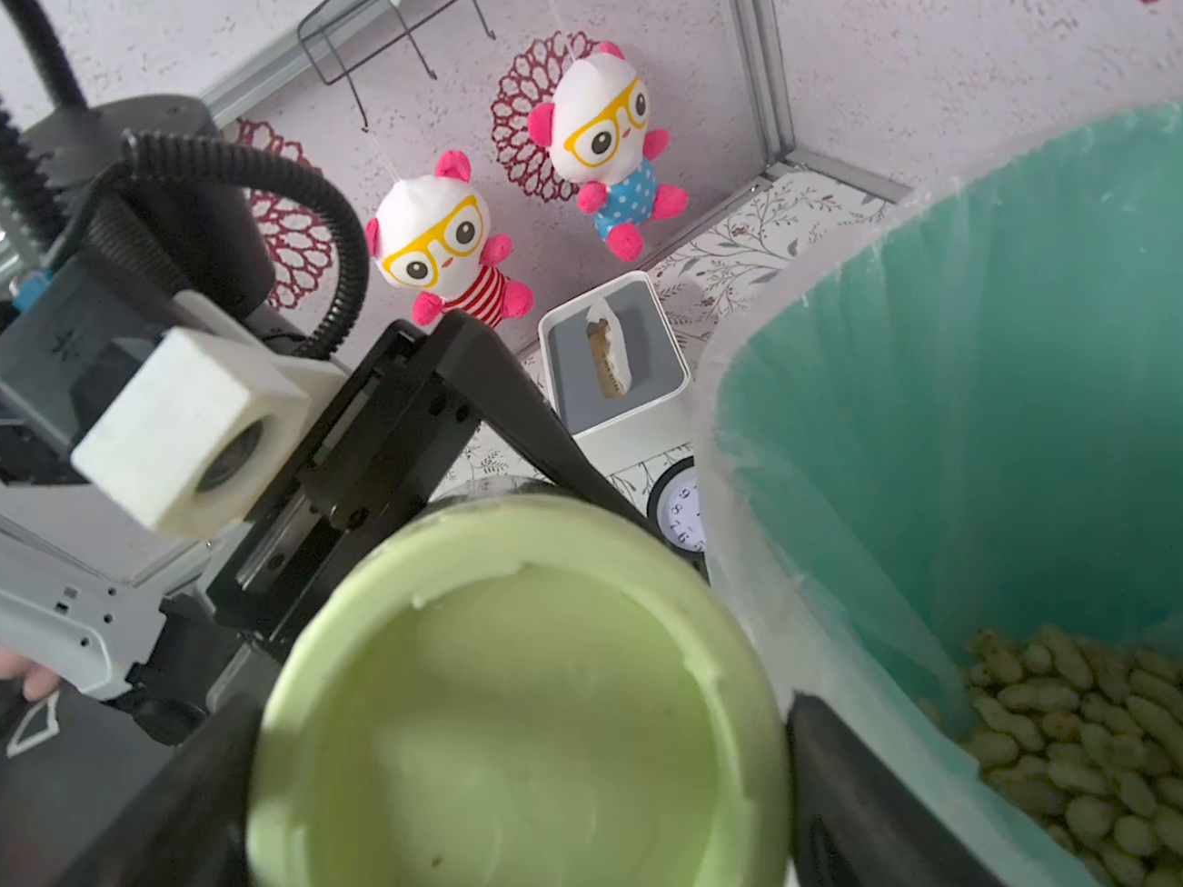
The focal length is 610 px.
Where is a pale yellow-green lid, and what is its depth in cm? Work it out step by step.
Position in the image: (523, 753)
Edge pixels: (263, 719), (780, 719)
Apparent span = 780 − 263 = 517 px
True span ≈ 7.0 cm
Depth = focal length × true span ÷ apparent span = 610 × 7.0 ÷ 517 = 8.3 cm
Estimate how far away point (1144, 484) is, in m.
0.261
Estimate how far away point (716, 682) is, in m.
0.082
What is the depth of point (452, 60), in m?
0.620
